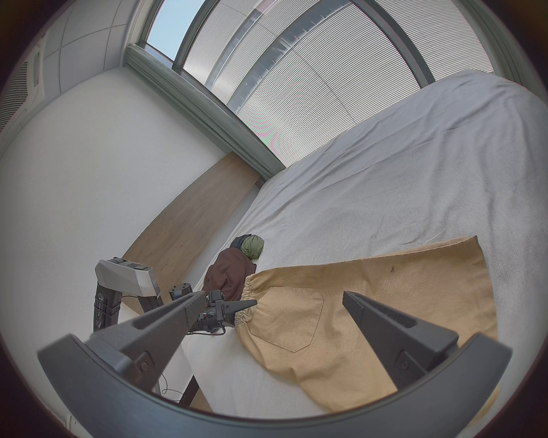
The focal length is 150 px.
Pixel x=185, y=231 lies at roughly 92.9 centimeters from the camera.
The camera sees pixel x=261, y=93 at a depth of 100.8 centimeters.
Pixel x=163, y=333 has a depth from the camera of 4.5 centimeters.
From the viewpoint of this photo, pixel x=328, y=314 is 21.7 centimeters away.
